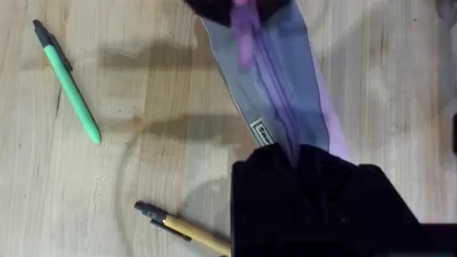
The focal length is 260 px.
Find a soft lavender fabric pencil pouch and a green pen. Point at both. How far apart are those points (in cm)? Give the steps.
Soft lavender fabric pencil pouch: pixel (278, 90), depth ≈ 18.6 cm
Green pen: pixel (61, 64), depth ≈ 26.7 cm
Difference in the image plane ≈ 21.1 cm
Depth difference = 26.7 - 18.6 = 8.1 cm
Distance = √(difference in the image plane² + depth difference²) = √(21.1² + 8.1²) = 22.6 cm
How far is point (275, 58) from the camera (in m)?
0.190
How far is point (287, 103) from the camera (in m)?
0.187
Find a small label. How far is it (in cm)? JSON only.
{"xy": [265, 140], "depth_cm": 19.4}
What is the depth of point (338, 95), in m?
0.269
